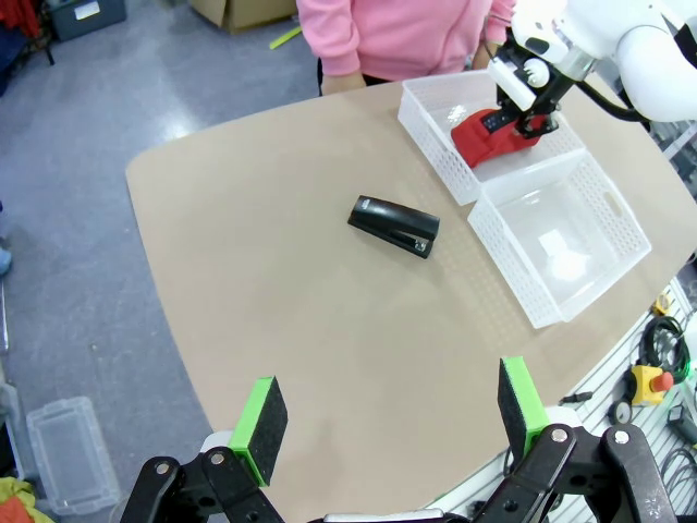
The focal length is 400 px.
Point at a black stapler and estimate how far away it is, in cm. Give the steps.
Pixel: (407, 228)
Edge pixels: (354, 207), (434, 239)
Apparent size = sqrt((434 - 354)^2 + (239 - 207)^2) = 86 px
Physical size ≈ 11.0 cm
Distance from the camera = focal length * physical size / apparent size = 400 * 11.0 / 86 = 51.2 cm
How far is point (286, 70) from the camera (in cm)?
193.0
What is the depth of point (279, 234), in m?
0.510
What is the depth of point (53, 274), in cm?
130.0
